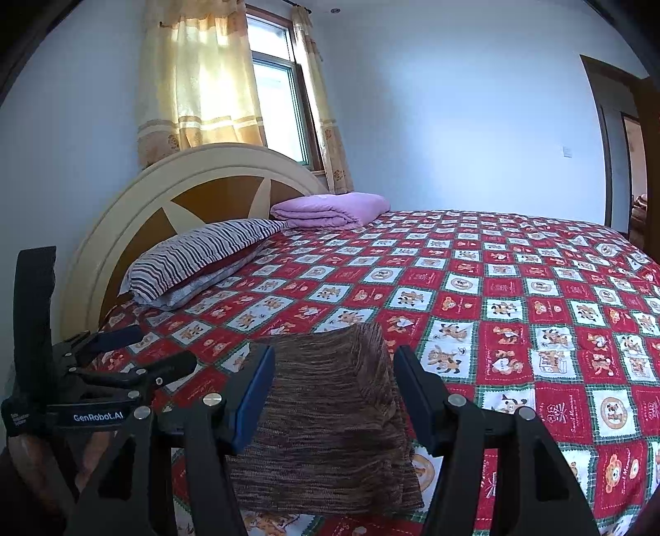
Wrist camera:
**Question:** Compute the depth of the point at (378, 132) in camera coordinates. In centimetres, please.
**Answer:** 183.8 centimeters.

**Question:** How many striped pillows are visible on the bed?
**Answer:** One

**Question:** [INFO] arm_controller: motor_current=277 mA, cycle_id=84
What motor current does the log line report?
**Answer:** 277 mA

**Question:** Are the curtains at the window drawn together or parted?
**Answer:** Parted

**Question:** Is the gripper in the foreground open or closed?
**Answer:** It is open

**Question:** how much farther is the point at (269, 317) compared to the spot seen at (330, 417)
In centimetres, please.
**Answer:** 27.6 centimeters.

**Question:** I'm wondering how far the point at (396, 266) is from the spot seen at (330, 417). In centimetres, please.
**Answer:** 46.8 centimeters.

**Question:** I'd like the distance from the camera to the headboard seen at (186, 206). In centimetres, please.
**Answer:** 95.3 centimeters.

